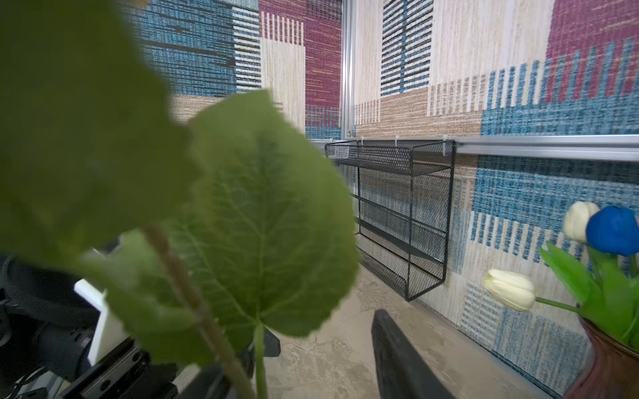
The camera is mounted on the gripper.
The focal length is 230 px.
to line up with the gripper, the leaf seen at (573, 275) should go in the frame to the left.
As the camera sees it, getting the white tulip seen at (511, 287) to the leaf seen at (573, 275) takes a move of 8cm to the right, 1cm up and 1cm forward.
